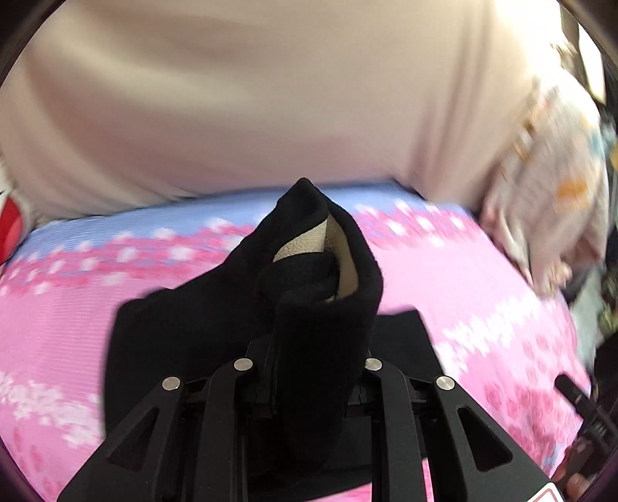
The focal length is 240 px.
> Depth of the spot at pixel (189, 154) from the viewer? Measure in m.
0.310 meters
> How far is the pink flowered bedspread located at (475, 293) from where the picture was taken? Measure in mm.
328 millimeters
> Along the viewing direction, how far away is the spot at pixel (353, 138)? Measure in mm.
348 millimeters
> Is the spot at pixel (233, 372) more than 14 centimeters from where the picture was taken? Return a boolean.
False
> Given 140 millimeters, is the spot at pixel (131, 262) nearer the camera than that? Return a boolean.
False
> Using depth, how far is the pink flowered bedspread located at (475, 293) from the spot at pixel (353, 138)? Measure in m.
0.328 meters
